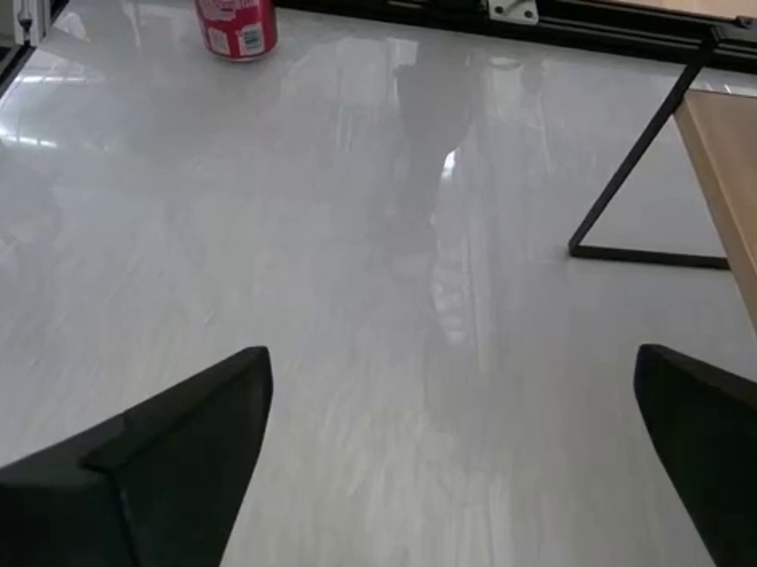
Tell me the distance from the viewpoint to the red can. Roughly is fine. Around 44 cm
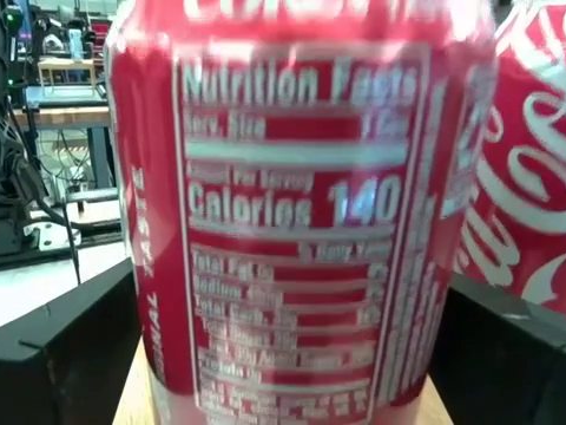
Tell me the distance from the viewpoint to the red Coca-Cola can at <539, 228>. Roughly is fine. Around 11 cm
